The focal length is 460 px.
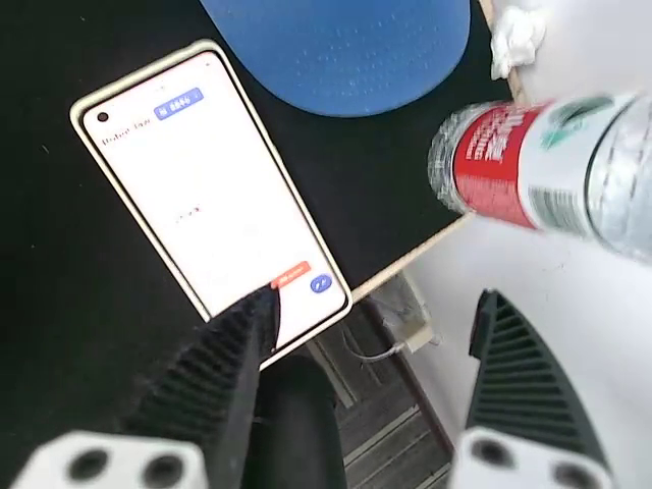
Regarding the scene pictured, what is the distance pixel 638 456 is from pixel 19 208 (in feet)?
1.800

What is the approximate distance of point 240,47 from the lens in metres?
0.226

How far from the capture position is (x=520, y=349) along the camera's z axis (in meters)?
0.101

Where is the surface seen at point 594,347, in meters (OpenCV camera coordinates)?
(0.244, 0.096, 0.414)

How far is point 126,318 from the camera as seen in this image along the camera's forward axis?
0.240 metres

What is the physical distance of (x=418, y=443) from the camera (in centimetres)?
133.6

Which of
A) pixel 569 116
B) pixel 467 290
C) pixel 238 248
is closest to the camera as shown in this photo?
pixel 569 116

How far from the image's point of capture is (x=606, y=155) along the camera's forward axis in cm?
16.0

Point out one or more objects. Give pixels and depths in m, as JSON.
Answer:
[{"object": "red-labelled plastic bottle", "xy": [540, 168], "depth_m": 0.190}, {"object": "phone", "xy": [205, 195], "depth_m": 0.235}]

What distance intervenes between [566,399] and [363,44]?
0.602 ft

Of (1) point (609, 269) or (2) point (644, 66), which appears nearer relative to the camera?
(2) point (644, 66)

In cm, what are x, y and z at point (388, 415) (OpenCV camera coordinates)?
(18.8, 48.6, 128.7)

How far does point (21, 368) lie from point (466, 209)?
24.9 cm

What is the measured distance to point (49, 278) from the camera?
22.4 cm

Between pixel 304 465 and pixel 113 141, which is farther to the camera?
pixel 304 465

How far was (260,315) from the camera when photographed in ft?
0.399

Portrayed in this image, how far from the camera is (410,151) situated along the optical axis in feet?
0.919

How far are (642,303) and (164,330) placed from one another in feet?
1.064
